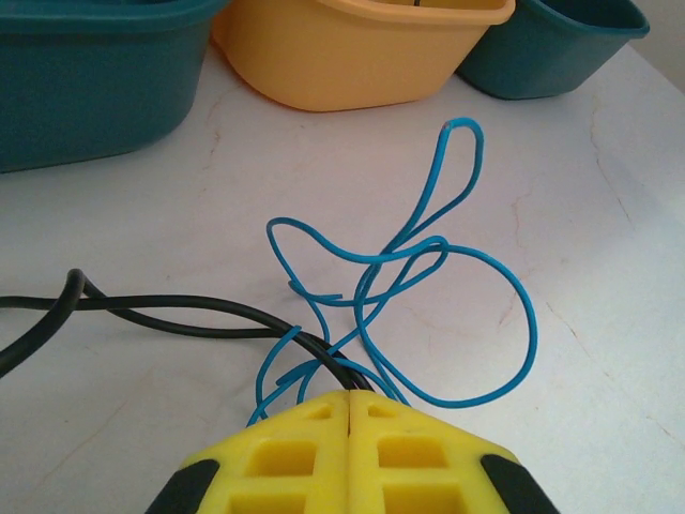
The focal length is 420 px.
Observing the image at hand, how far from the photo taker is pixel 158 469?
0.11 metres

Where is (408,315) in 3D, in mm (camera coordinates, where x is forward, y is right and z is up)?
(169, 26, -24)

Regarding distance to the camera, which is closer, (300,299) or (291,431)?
(291,431)

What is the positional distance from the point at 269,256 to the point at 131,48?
7.9cm

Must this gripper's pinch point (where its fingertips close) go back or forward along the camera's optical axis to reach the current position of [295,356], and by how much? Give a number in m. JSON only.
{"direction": "forward", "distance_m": 0.049}

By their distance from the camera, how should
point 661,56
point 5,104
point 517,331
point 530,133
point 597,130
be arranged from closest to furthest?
point 5,104, point 517,331, point 530,133, point 597,130, point 661,56

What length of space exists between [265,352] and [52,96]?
0.317 feet

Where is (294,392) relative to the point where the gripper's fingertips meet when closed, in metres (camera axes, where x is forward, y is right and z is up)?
(0.043, -0.017, -0.009)

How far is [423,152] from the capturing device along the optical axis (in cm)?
23.0

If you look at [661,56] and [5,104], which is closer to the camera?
[5,104]

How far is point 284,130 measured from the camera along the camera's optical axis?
0.653 feet

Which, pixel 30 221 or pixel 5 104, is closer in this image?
pixel 5 104

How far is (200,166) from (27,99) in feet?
0.21

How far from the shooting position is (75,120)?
0.415 ft

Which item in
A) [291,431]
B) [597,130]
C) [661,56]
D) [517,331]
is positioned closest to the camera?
[291,431]

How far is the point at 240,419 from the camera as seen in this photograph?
12.6 cm

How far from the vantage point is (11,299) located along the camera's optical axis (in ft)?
0.37

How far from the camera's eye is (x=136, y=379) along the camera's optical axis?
4.77 inches

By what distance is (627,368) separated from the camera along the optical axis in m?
0.20

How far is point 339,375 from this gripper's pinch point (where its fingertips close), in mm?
25

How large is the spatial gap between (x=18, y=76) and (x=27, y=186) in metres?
0.05

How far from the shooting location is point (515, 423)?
16.1 centimetres

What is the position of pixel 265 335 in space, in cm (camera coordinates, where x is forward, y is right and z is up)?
(14.1, -2.6, -2.7)

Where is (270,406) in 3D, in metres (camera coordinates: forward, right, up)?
(0.131, -0.023, -0.047)

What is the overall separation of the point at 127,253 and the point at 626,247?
274 mm

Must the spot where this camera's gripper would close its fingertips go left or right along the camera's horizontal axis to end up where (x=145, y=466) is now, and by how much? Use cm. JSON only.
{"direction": "left", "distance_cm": 5.4}

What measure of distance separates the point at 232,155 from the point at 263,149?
15 mm
